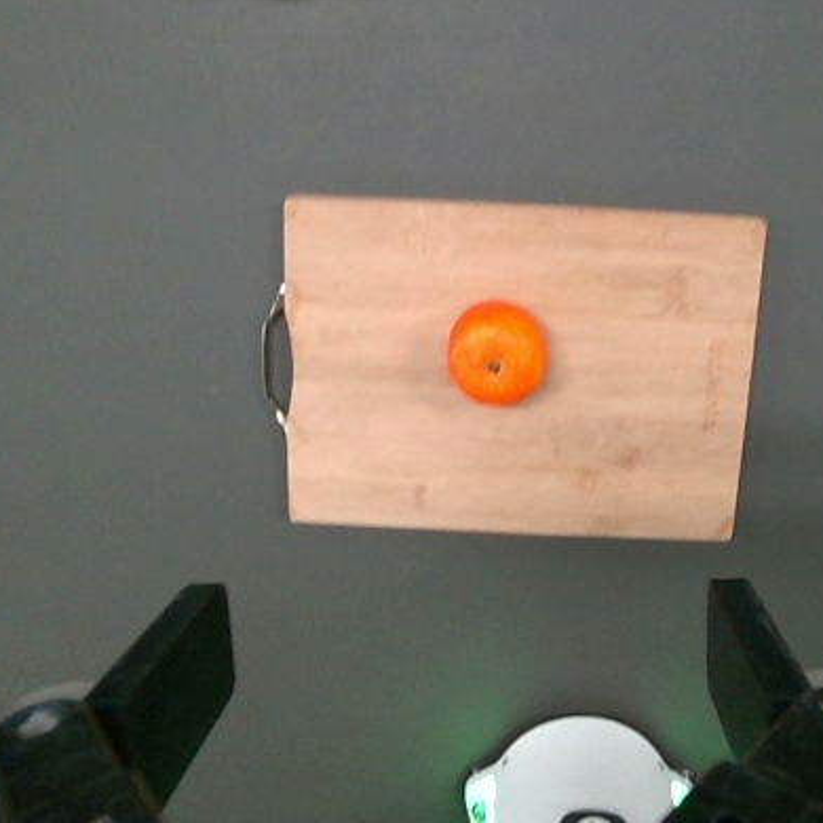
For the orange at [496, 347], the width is 63 mm.
